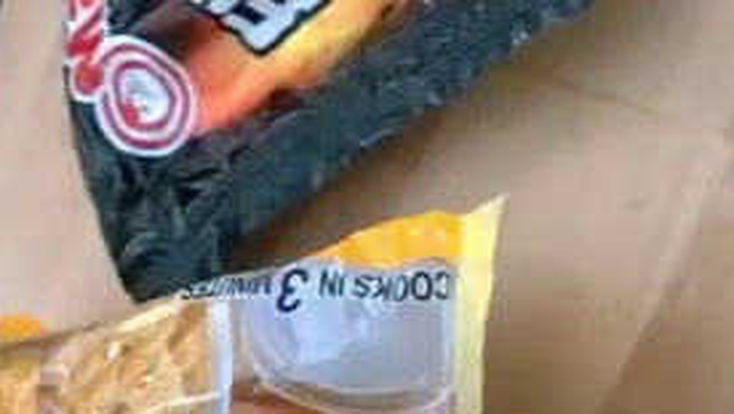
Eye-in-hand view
Comparing the point at (695, 169) with the point at (25, 105), the nearer to the camera is the point at (695, 169).
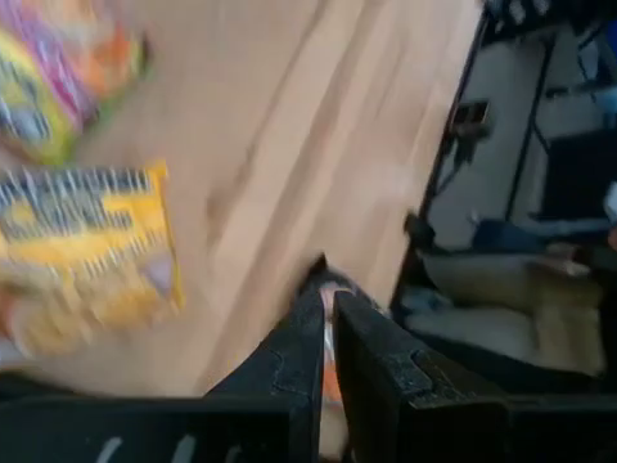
Comparing the point at (274, 220) with the point at (580, 84), the nearer to the camera is the point at (274, 220).
